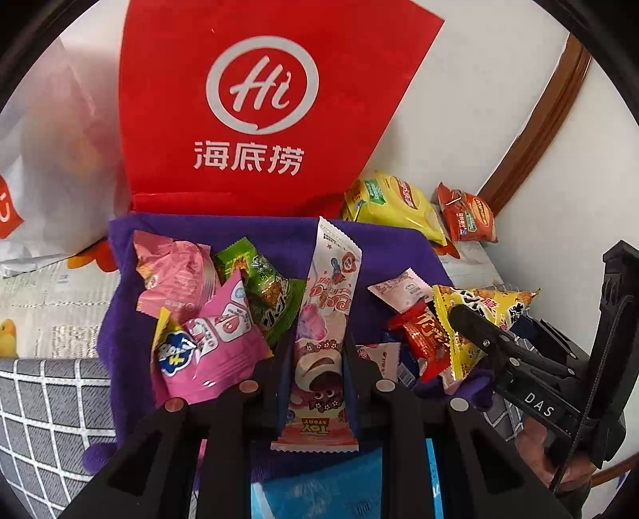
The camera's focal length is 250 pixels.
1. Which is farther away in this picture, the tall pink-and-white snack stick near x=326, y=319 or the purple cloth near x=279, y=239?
purple cloth
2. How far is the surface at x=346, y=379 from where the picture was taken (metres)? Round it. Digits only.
0.09
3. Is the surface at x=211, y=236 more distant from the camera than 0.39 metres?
No.
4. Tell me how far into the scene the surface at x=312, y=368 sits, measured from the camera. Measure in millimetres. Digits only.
99
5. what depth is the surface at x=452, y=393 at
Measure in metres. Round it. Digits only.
0.19
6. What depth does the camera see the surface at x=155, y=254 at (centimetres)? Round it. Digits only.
15
